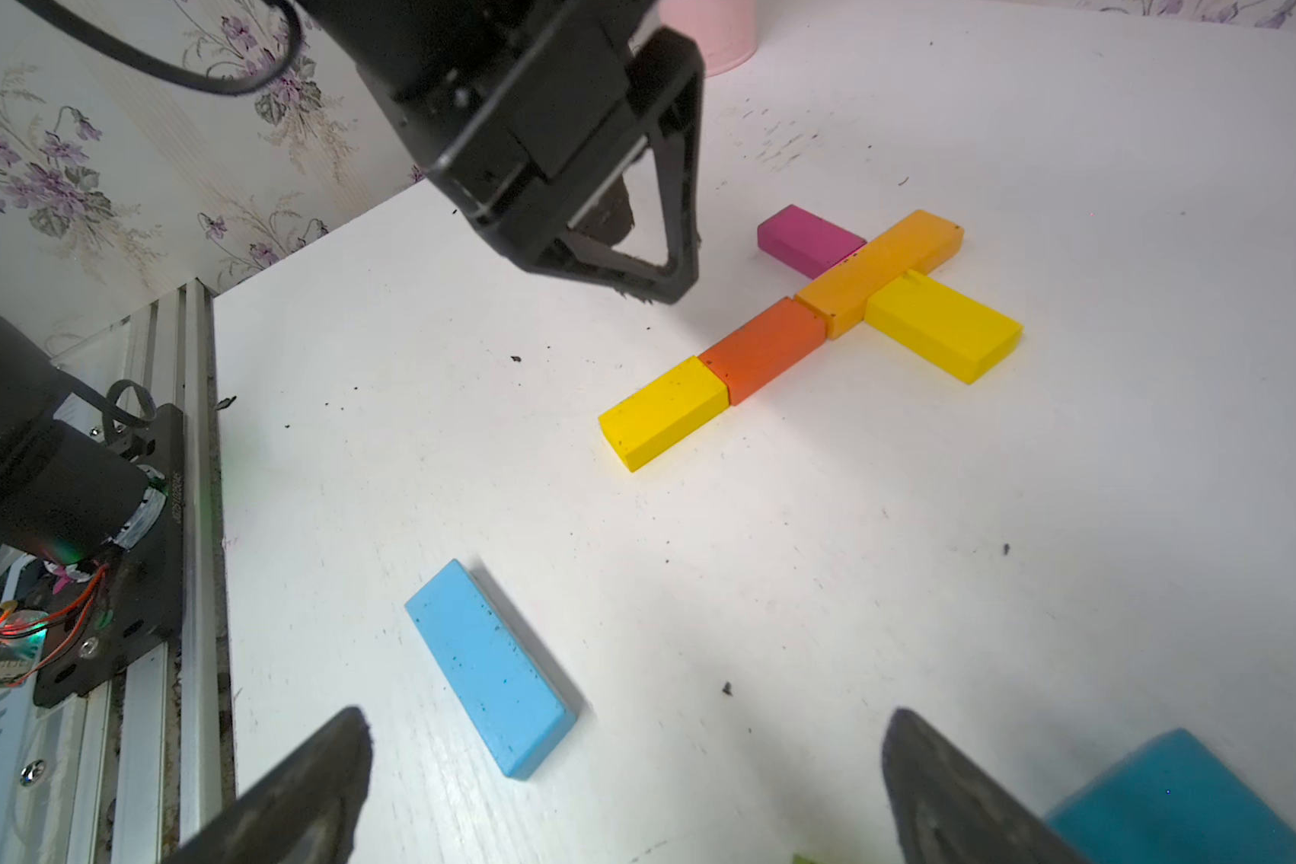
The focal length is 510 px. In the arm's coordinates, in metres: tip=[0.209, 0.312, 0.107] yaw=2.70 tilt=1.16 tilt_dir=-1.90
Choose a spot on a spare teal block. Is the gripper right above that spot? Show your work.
Spare teal block: pixel (1178, 814)
Where the gripper would land: (690, 805)
Offset right in the picture ≈ 0.129 m
Offset up in the picture ≈ -0.006 m
Picture right, in the arm's axes = (cos(yaw), sin(yaw)) = (cos(2.70), sin(2.70)) = (-0.904, 0.427)
Picture up, in the arm's axes = (-sin(yaw), cos(yaw)) = (-0.427, -0.904)
Move = offset right × picture right + offset up × picture up = 0.129 × (-0.904, 0.427) + (-0.006) × (-0.427, -0.904) = (-0.114, 0.061) m
Target = tip + move = (0.209, 0.312) + (-0.114, 0.061) = (0.095, 0.373) m
Distance to move = √((-0.114)² + 0.061²) = 0.129 m
Lined up (within 0.02 m)? 0.129 ≥ 0.02, so no
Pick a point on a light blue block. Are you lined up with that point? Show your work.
Light blue block: pixel (490, 668)
Where the gripper would land: (690, 805)
Offset right in the picture ≈ -0.072 m
Offset up in the picture ≈ 0.041 m
Picture right, in the arm's axes = (cos(yaw), sin(yaw)) = (cos(2.70), sin(2.70)) = (-0.904, 0.427)
Picture up, in the arm's axes = (-sin(yaw), cos(yaw)) = (-0.427, -0.904)
Move = offset right × picture right + offset up × picture up = -0.072 × (-0.904, 0.427) + 0.041 × (-0.427, -0.904) = (0.048, -0.068) m
Target = tip + move = (0.209, 0.312) + (0.048, -0.068) = (0.257, 0.244) m
Distance to move = √(0.048² + (-0.068)²) = 0.083 m
Lined up (within 0.02 m)? 0.083 ≥ 0.02, so no
